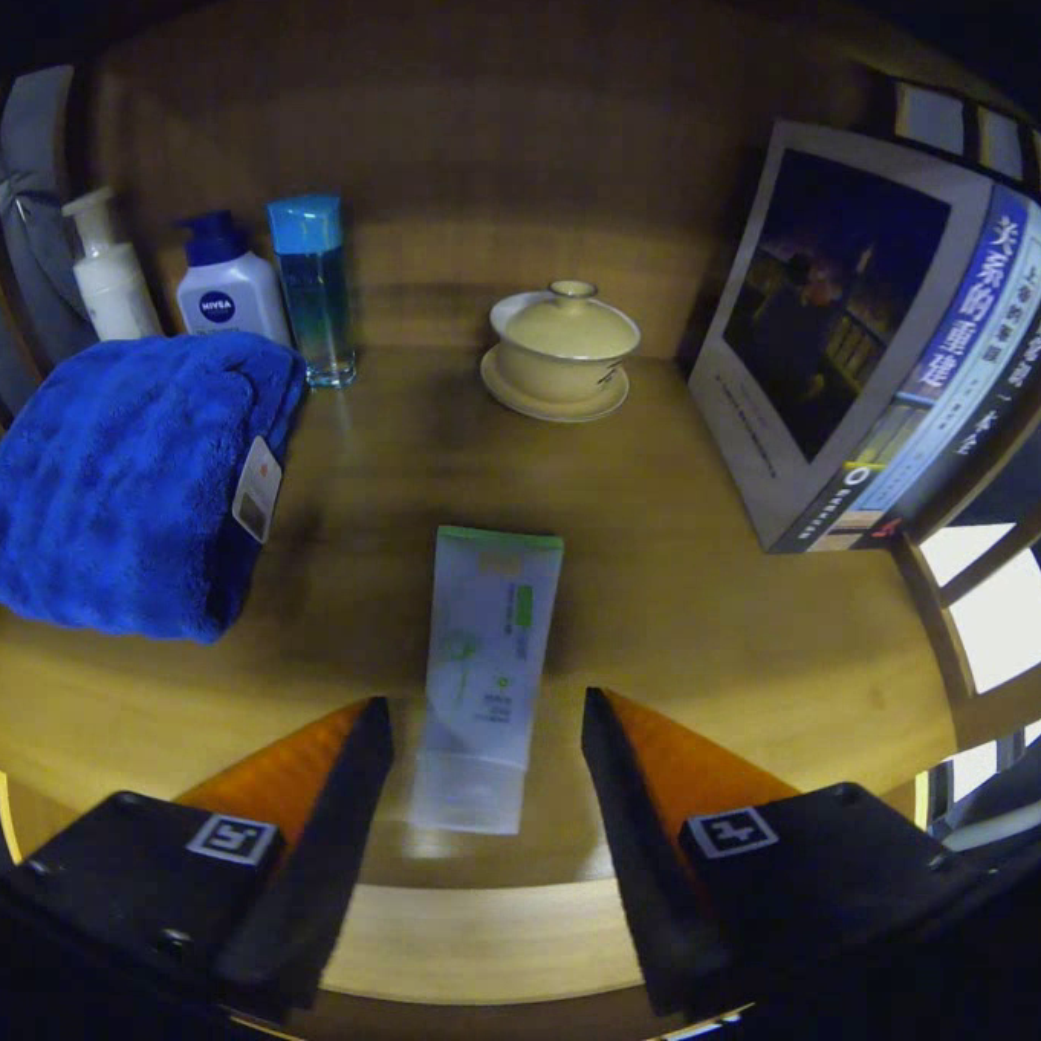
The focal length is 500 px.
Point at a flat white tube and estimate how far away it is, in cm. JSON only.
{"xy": [486, 671], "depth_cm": 21.9}
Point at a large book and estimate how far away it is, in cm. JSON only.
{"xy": [843, 330], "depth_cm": 18.4}
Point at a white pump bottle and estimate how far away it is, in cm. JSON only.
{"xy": [109, 272], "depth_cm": 23.0}
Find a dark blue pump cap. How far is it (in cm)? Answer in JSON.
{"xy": [213, 240], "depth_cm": 23.6}
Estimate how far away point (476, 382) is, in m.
0.352
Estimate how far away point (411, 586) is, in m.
0.246
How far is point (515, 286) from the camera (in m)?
0.333
